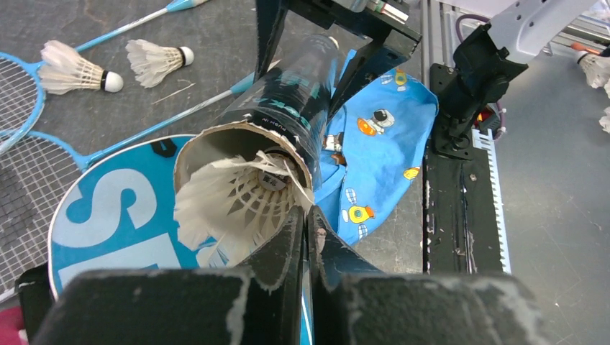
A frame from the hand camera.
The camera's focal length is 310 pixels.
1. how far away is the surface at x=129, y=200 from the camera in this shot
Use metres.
Approximately 0.347 metres.
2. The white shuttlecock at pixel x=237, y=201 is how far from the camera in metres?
Approximately 0.167 metres.
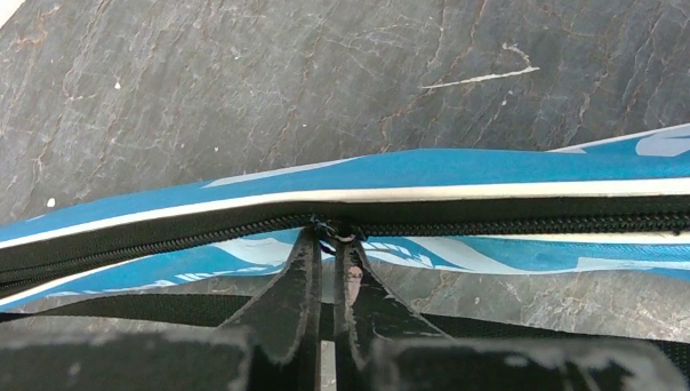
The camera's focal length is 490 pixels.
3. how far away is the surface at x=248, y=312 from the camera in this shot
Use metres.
Approximately 0.087 metres.
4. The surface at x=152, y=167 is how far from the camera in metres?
Approximately 0.338 metres.
